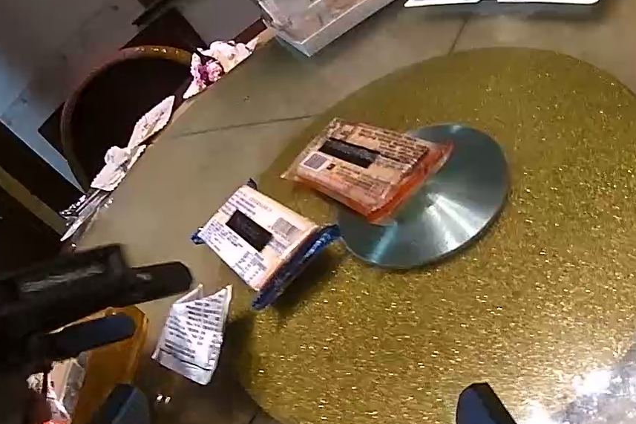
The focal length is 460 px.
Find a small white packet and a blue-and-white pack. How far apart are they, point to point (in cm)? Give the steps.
Small white packet: pixel (197, 334), depth ≈ 27.5 cm
Blue-and-white pack: pixel (263, 237), depth ≈ 29.7 cm
Gap in the image plane ≈ 7.3 cm
Depth gap = 29.7 − 27.5 = 2.2 cm
Total distance = √(gap in the image plane² + depth gap²) = √(7.3² + 2.2²) = 7.6 cm
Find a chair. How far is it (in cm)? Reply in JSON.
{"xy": [126, 93], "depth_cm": 152.9}
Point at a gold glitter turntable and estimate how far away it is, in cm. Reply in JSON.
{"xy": [527, 301], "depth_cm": 20.3}
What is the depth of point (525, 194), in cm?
23.5
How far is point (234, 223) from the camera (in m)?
0.33
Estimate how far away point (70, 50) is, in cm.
139.7
